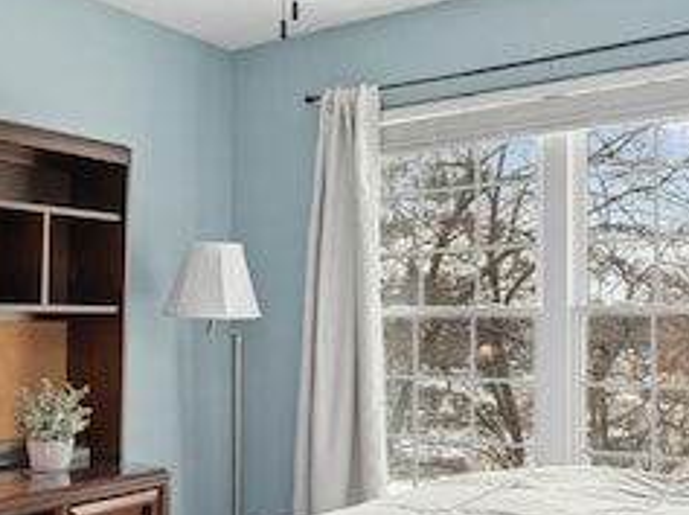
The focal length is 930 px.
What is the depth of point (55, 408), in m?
3.37
